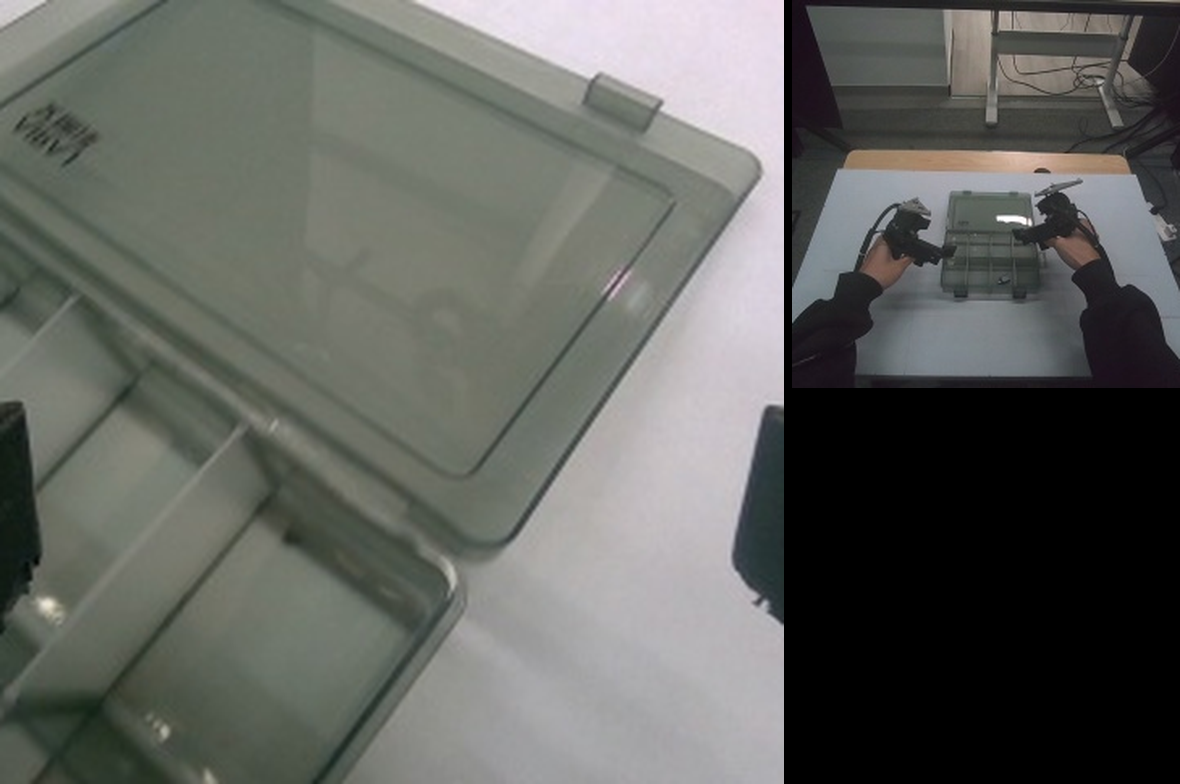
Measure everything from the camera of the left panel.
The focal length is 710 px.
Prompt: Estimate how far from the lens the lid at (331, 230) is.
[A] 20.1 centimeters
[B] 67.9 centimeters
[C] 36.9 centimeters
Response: A

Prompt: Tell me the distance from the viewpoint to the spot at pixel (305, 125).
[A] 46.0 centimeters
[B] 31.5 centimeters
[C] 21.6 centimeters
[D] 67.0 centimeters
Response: C

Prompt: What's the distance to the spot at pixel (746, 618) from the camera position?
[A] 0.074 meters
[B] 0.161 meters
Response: B

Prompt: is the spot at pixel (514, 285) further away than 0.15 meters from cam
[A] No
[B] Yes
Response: B

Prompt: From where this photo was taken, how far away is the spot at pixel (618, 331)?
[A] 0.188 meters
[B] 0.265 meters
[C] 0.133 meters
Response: A

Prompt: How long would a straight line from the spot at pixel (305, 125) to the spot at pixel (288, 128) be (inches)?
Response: 0.2 inches

